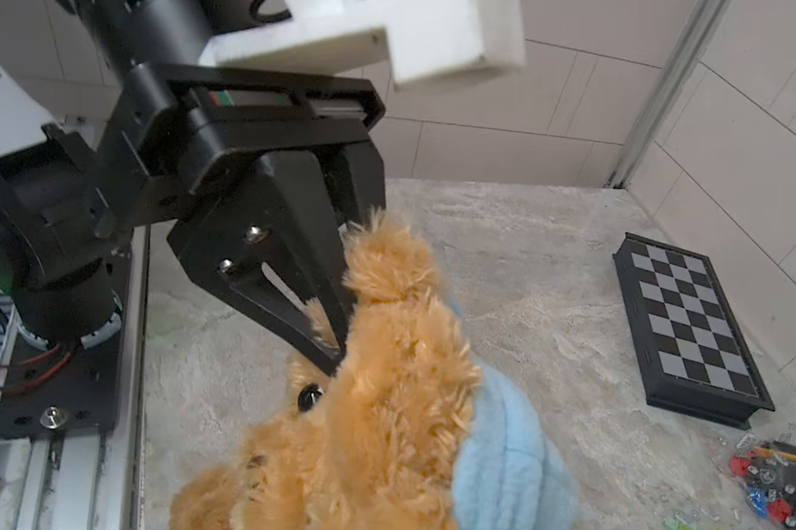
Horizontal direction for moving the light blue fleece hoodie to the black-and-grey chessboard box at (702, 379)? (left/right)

Right.

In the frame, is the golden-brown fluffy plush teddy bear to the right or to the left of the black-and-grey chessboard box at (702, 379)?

Left.

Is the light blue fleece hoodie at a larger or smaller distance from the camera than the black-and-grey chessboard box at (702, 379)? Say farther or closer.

Closer.

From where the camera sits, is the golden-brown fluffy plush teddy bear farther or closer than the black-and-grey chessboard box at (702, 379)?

Closer.

